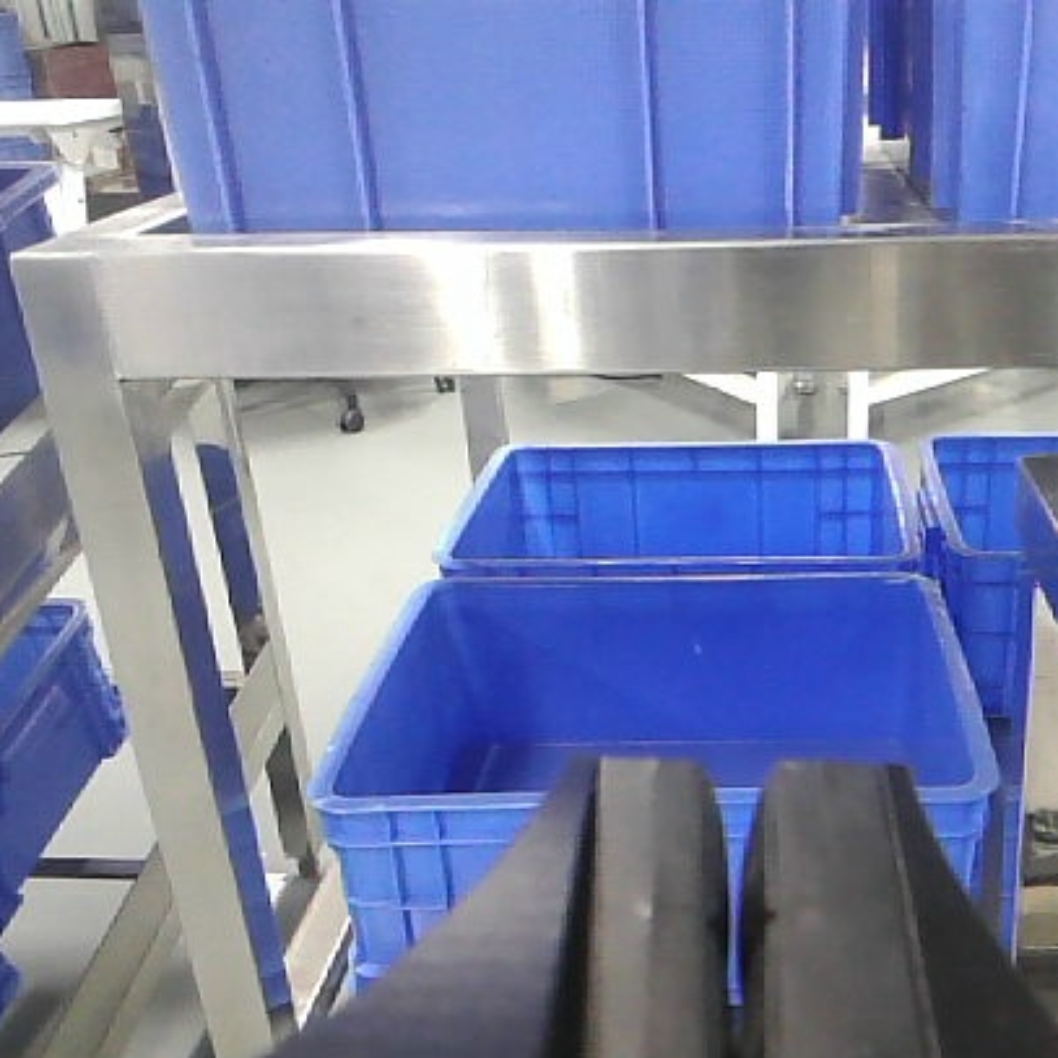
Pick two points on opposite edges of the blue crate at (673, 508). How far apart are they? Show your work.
Physical size ~ 41.3 cm
Opposite edges: (460, 512), (910, 505)
Size in pixels = sqrt((910 - 460)**2 + (512 - 505)**2) = 450 px
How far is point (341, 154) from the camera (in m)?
0.60
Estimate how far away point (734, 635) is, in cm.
105.0
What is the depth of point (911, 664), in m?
1.04
